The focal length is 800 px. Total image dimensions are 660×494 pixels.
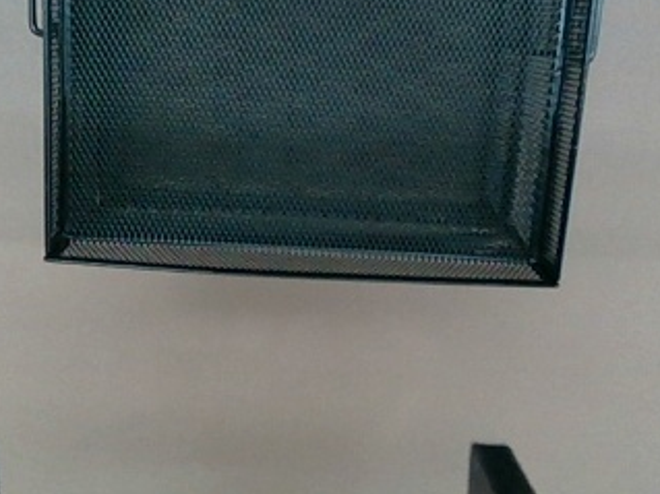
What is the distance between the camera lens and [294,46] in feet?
1.64

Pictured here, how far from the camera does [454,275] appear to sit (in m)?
0.39

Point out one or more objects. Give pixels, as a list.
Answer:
- black two-tier mesh tray (309, 42)

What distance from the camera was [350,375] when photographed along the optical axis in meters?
0.57

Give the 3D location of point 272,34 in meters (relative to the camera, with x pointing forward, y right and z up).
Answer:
(0.495, -0.037, 0.135)

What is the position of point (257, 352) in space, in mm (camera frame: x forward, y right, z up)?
(563, -51, -72)

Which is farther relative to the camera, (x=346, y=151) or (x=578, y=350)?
(x=578, y=350)

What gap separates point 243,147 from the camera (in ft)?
1.70

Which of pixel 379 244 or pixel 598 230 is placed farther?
pixel 598 230

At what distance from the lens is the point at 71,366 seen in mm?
558

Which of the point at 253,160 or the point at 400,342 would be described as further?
the point at 400,342

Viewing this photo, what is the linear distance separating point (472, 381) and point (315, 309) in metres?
0.12

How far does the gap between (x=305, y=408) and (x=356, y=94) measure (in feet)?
0.74

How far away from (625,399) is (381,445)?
0.579 ft

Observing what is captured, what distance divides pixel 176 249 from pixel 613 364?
0.34 metres

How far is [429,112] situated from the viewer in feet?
1.70

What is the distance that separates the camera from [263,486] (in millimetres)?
593

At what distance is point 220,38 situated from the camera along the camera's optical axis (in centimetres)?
49.3
